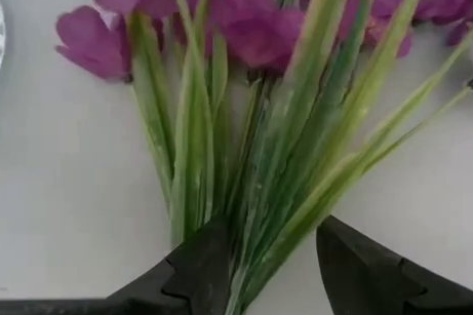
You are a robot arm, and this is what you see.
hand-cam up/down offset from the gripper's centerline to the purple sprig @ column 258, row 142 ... 1 in up
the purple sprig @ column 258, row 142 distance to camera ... 4 in
